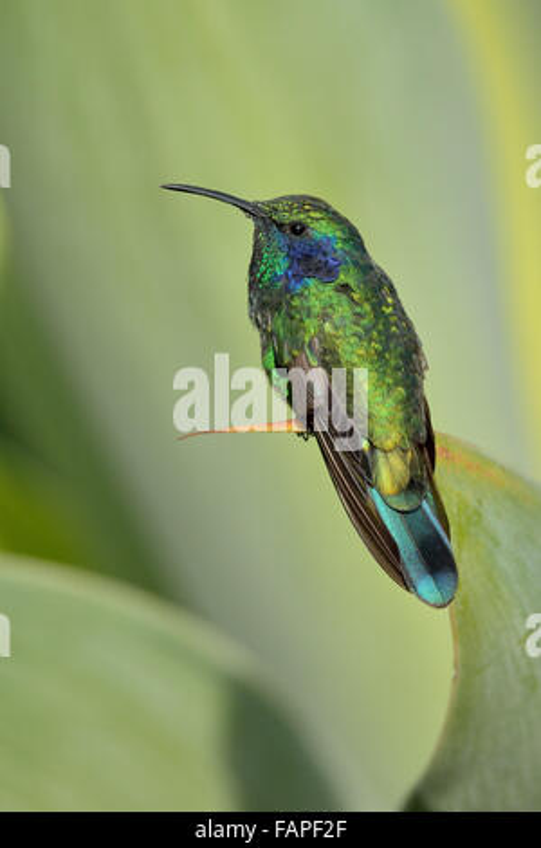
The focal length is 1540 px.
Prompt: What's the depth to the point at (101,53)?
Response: Around 0.354 metres.

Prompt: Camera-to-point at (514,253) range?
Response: Around 0.377 metres.

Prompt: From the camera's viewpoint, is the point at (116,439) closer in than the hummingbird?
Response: No.

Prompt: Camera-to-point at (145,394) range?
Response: Around 0.375 metres.

